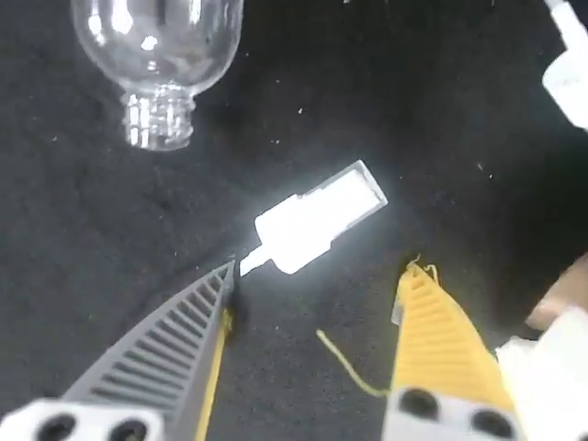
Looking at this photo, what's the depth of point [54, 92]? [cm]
About 15.0 cm.
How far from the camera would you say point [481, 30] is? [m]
About 0.127 m.
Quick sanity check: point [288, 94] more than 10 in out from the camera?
No.
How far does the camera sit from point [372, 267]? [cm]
About 16.1 cm.
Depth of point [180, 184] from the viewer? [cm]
About 15.7 cm.
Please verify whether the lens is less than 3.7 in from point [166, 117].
No.
